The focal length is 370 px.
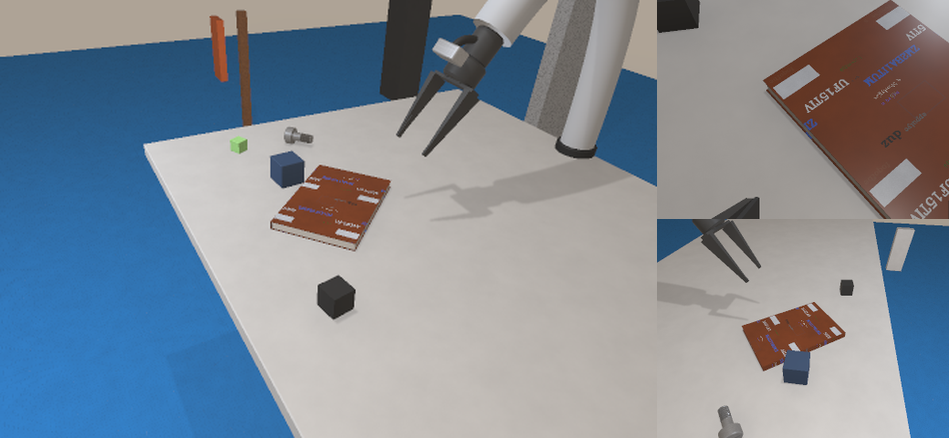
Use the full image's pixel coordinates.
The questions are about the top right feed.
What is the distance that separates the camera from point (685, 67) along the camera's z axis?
0.36 metres

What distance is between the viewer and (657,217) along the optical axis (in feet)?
0.96

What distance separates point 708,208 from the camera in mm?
290

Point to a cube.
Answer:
(670, 2)

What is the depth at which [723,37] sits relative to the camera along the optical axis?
380mm

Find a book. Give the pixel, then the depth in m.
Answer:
(928, 136), 0.283 m

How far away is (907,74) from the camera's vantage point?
1.036 feet

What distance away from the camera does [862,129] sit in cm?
29.2
